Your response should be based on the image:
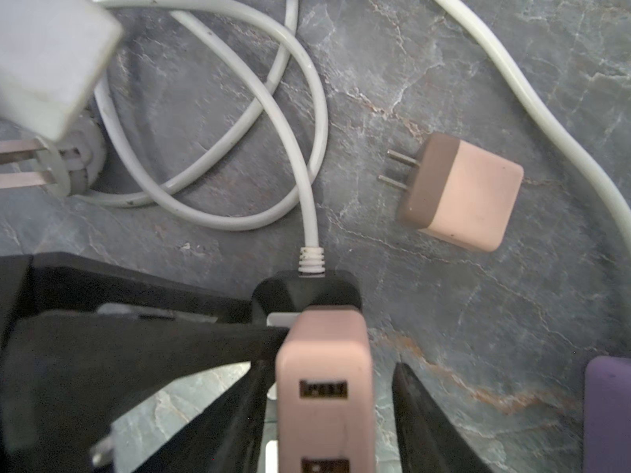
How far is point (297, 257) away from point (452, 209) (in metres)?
0.081

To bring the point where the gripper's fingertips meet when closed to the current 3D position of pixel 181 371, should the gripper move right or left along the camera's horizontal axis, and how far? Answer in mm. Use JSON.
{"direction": "left", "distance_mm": 40}

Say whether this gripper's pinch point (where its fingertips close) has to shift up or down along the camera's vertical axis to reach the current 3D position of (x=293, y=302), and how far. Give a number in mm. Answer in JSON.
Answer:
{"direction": "up", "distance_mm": 21}

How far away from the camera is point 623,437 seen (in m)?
0.112

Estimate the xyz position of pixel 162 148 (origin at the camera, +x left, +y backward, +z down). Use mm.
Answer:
(90, -160, -49)

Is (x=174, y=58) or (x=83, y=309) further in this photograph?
(x=174, y=58)

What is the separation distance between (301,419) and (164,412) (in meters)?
0.123

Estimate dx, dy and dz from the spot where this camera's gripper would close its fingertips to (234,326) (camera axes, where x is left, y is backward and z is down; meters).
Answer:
(0.032, 0.000, -0.018)

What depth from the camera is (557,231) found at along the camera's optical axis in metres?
0.135

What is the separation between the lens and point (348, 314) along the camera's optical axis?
98mm

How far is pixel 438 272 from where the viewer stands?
0.141 m

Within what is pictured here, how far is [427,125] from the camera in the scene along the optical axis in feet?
0.474

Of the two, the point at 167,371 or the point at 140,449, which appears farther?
the point at 140,449

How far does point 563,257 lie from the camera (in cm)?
13.5

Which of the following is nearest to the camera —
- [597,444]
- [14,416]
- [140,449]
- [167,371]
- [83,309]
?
[14,416]

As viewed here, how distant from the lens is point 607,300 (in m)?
0.132

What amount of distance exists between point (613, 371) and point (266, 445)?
0.533ft

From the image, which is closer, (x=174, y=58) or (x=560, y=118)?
(x=560, y=118)

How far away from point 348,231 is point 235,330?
77 millimetres

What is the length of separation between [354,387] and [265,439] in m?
0.071

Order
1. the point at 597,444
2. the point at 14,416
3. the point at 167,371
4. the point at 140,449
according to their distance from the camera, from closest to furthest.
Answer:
1. the point at 14,416
2. the point at 167,371
3. the point at 597,444
4. the point at 140,449

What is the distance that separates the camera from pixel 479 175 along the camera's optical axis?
4.54 inches

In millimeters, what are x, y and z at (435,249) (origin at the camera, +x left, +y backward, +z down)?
(-65, -141, 6)

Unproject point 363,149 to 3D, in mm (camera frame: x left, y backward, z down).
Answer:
(-27, -148, -46)

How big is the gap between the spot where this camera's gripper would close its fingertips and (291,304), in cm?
3.2

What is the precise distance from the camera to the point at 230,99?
0.157 metres

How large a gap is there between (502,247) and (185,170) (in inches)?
6.94
